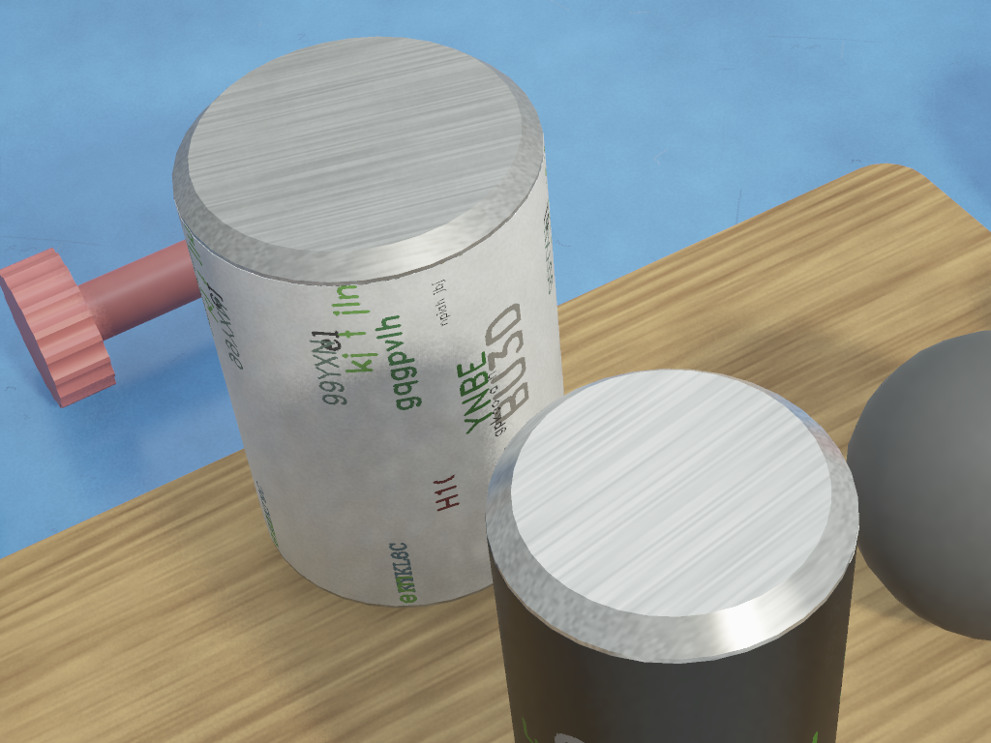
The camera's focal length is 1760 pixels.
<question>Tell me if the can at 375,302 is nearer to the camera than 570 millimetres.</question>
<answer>yes</answer>
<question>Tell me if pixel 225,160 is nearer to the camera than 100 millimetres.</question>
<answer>no</answer>
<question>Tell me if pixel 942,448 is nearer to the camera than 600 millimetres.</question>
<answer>yes</answer>
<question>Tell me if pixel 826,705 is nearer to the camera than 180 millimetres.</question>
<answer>no</answer>
